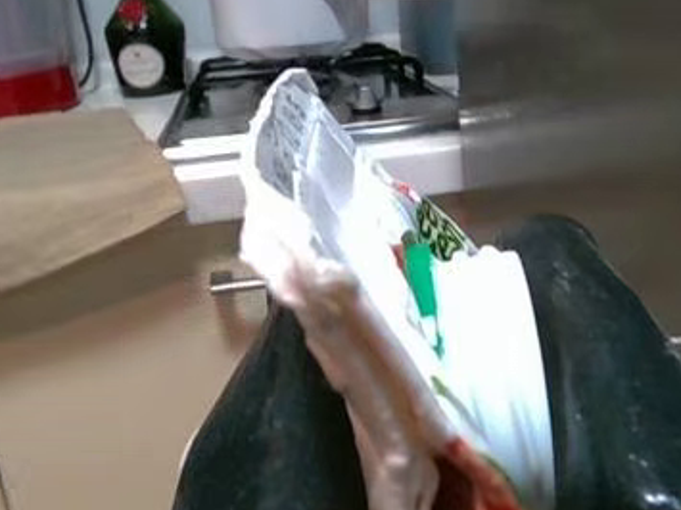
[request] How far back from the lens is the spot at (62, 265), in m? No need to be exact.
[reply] 0.55 meters
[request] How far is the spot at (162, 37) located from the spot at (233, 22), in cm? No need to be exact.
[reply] 13 centimeters
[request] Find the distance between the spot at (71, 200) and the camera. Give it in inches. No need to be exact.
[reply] 21 inches
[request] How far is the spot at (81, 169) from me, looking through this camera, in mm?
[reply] 569 millimeters
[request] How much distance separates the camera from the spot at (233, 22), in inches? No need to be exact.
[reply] 33 inches
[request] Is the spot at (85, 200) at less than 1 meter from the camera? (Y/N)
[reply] Y
